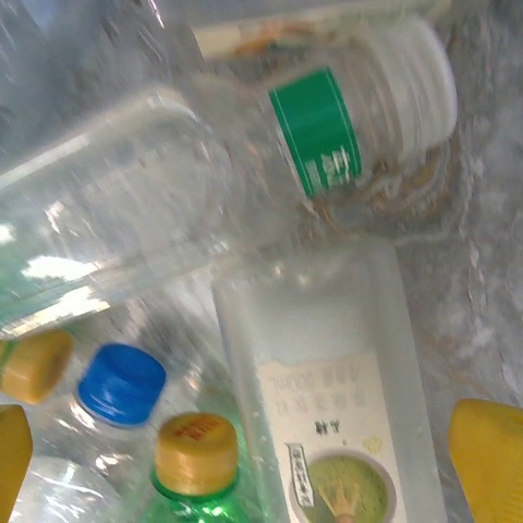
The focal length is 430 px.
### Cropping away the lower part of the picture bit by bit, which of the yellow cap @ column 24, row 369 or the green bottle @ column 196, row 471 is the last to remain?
the yellow cap

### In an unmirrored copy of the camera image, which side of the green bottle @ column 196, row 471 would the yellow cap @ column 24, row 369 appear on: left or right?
left

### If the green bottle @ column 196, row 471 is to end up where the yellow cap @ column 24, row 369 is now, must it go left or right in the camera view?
left

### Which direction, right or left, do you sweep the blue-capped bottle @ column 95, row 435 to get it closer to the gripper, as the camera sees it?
right

